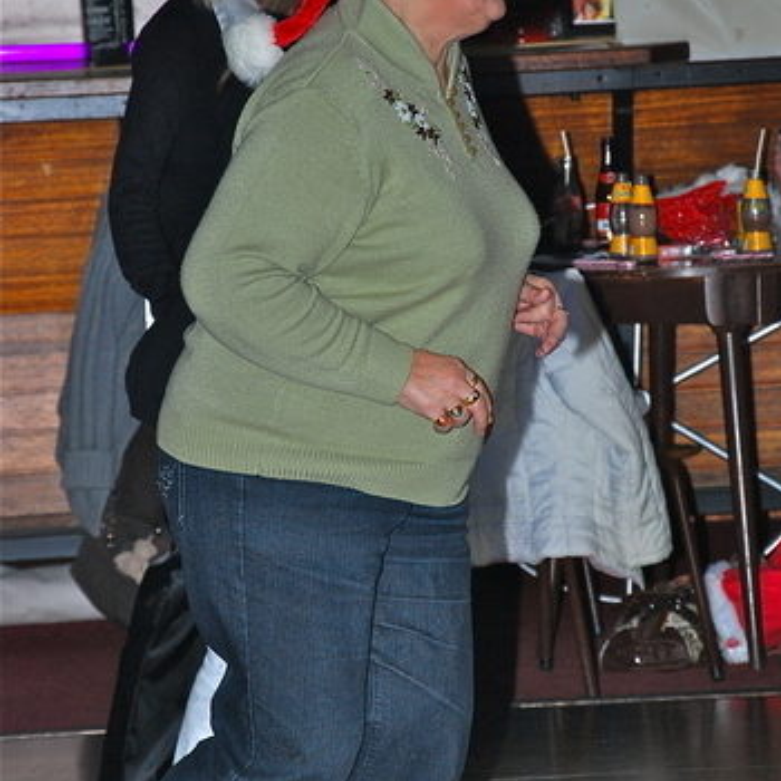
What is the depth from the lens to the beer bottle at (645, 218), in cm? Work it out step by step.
Edges: (641, 174), (644, 261)
True span parallel to the image plane ~ 16.1 cm
Apparent span = sqrt((644 - 641)**2 + (261 - 174)**2) = 87 px
Focal length ~ 5810 px
Distance from the camera = focal length * true span / apparent span = 5810 * 16.1 / 87 = 1075.2 cm
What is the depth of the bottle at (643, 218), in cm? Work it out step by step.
Edges: (641, 174), (644, 261)
True span parallel to the image plane ~ 16.1 cm
Apparent span = sqrt((644 - 641)**2 + (261 - 174)**2) = 87 px
Distance from the camera = focal length * true span / apparent span = 5810 * 16.1 / 87 = 1075.2 cm
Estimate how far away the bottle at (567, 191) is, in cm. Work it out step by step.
Edges: (568, 131), (567, 253)
True span parallel to the image plane ~ 22.8 cm
Apparent span = sqrt((568 - 567)**2 + (253 - 131)**2) = 122 px
Distance from the camera = focal length * true span / apparent span = 5810 * 22.8 / 122 = 1085.8 cm
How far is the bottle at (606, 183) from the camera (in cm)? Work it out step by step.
Edges: (611, 138), (599, 241)
True span parallel to the image plane ~ 19.7 cm
Apparent span = sqrt((611 - 599)**2 + (241 - 138)**2) = 104 px
Distance from the camera = focal length * true span / apparent span = 5810 * 19.7 / 104 = 1100.5 cm
